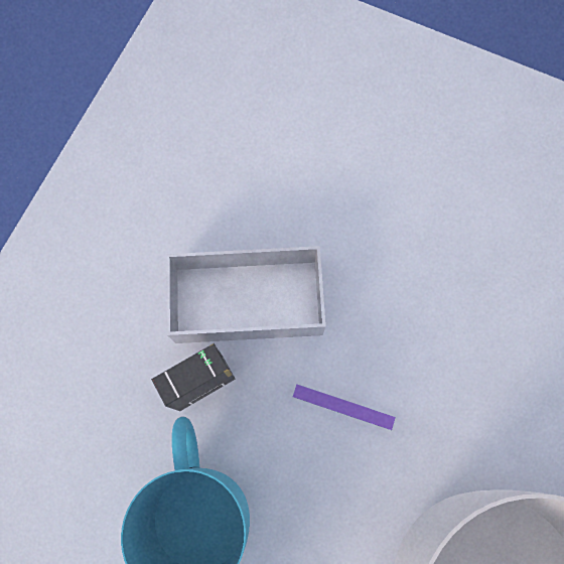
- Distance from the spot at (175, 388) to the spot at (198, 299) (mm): 102
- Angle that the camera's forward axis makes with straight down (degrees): 15
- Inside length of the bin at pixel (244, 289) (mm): 117
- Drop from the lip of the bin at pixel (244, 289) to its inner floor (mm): 38
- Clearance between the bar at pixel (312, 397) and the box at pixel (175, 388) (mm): 49
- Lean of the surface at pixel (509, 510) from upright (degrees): 90
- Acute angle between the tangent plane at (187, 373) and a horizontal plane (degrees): 0
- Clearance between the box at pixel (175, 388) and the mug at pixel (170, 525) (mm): 10
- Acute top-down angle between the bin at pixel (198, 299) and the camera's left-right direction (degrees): 3
